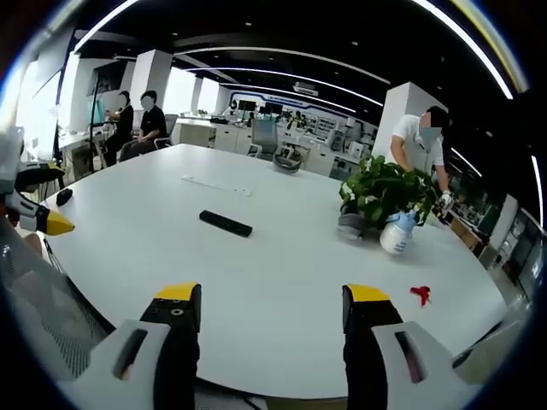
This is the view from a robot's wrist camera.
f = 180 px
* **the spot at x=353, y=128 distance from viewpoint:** 466 cm
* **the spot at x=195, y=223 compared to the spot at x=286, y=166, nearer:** the spot at x=195, y=223
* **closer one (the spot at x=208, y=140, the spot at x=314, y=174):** the spot at x=314, y=174
